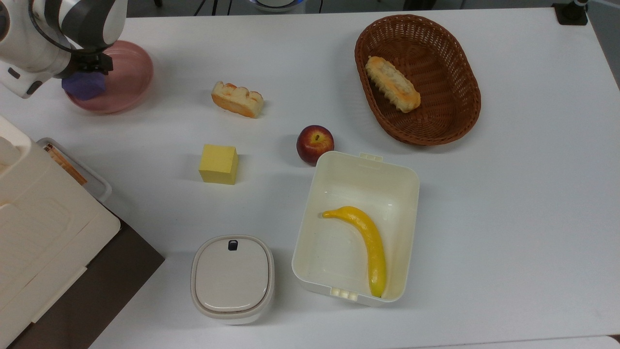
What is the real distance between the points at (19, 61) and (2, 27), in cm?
7.4
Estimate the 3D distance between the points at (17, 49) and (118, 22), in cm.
14.5
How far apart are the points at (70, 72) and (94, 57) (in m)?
0.056
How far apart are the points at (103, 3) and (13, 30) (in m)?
0.125
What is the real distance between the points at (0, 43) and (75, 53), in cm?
21.1
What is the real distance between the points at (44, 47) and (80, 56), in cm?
14.8
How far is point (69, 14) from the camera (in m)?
0.629
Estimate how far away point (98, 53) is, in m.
0.838
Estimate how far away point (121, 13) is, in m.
0.671
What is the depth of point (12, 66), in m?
0.723
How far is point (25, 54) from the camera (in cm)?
64.3
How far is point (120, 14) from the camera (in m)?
0.667
